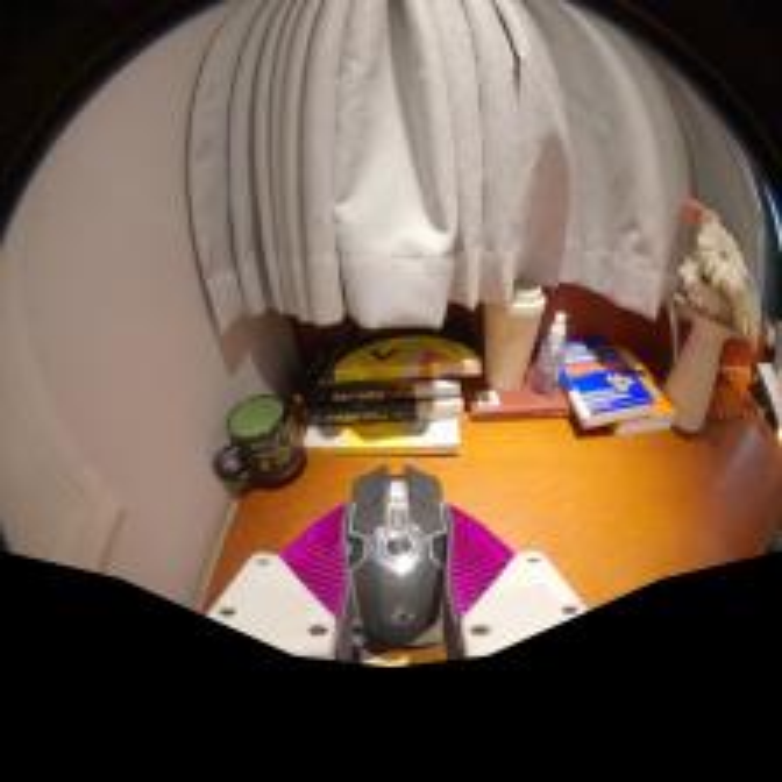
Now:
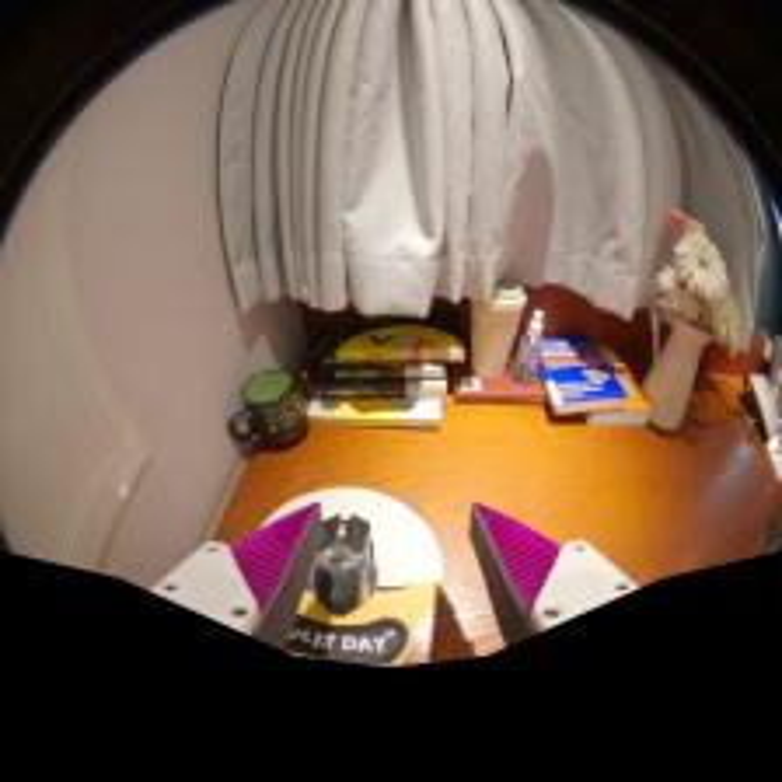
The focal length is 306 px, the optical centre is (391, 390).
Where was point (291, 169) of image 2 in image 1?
[271, 161]
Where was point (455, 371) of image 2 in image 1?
[469, 386]
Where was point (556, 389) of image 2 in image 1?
[582, 399]
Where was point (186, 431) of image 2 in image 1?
[164, 475]
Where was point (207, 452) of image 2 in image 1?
[192, 496]
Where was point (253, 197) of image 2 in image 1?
[229, 197]
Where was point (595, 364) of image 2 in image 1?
[617, 368]
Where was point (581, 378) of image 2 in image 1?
[606, 385]
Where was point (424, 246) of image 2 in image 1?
[434, 240]
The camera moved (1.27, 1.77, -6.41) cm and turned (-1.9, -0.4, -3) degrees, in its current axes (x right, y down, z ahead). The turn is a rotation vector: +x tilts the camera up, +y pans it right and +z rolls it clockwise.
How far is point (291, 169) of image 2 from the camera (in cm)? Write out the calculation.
In image 1: (271, 161)
Lens distortion: too large to triangulate
Depth ≈ 30.2 cm
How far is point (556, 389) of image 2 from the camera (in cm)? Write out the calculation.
In image 1: (582, 399)
Lens distortion: too large to triangulate
Depth ≈ 45.2 cm
